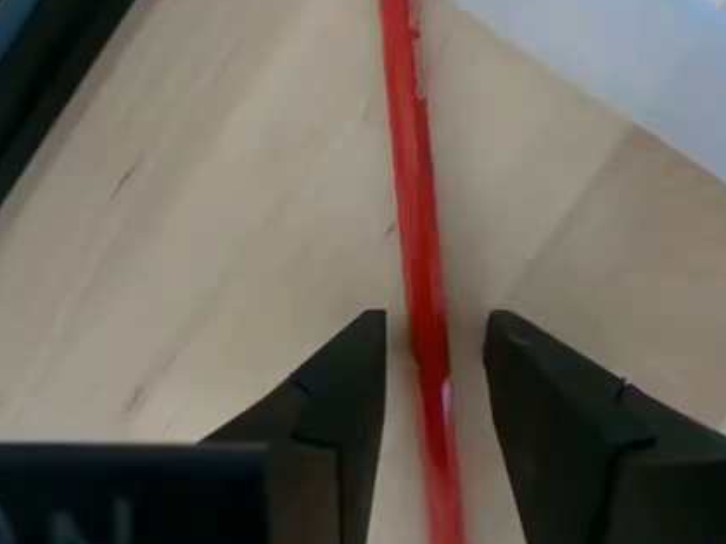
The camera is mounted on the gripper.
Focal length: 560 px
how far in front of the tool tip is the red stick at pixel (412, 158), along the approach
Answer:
Around 10 millimetres
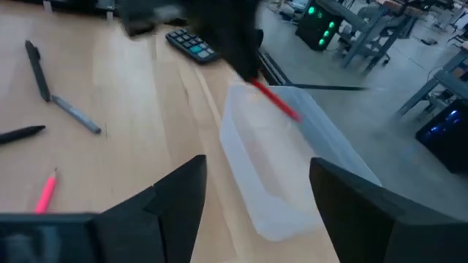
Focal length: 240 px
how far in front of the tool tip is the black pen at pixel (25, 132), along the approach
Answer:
Around 147 millimetres
